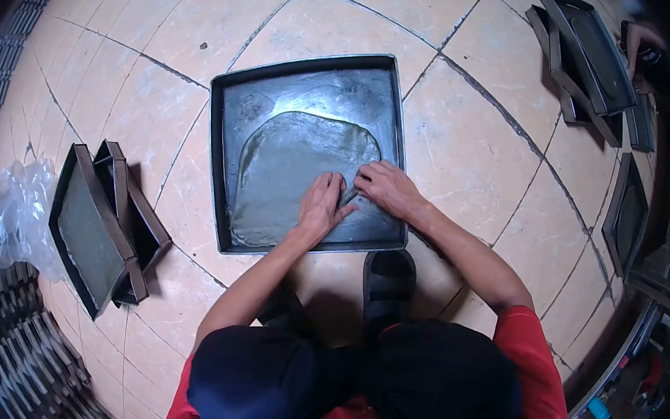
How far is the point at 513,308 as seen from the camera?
26.5 centimetres

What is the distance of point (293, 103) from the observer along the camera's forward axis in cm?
50.7

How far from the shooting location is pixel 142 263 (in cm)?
52.2

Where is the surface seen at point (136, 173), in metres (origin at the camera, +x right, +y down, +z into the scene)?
(-0.575, -0.114, 0.546)

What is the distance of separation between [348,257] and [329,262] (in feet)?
0.147

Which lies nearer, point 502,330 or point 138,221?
point 502,330

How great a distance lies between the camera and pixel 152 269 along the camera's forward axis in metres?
0.587

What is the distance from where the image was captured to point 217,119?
0.494 m

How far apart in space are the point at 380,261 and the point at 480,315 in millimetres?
353

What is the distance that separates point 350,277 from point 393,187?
0.238 meters

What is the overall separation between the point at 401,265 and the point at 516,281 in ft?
0.844

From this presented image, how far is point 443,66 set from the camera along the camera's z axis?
0.488 metres

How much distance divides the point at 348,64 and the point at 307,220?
356 mm

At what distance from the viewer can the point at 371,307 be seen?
50.8 centimetres

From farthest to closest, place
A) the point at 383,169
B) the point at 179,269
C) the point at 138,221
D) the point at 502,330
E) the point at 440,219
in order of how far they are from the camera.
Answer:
1. the point at 179,269
2. the point at 138,221
3. the point at 383,169
4. the point at 440,219
5. the point at 502,330

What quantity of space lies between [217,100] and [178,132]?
147 mm

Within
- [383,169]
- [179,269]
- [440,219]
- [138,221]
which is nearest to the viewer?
[440,219]

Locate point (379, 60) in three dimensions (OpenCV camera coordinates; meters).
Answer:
(0.102, -0.339, 0.484)

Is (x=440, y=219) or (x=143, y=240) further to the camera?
(x=143, y=240)

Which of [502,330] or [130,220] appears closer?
[502,330]

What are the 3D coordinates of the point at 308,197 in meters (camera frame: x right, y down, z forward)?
(-0.050, -0.024, 0.475)

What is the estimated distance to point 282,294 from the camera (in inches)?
22.68

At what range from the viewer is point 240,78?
1.554 ft
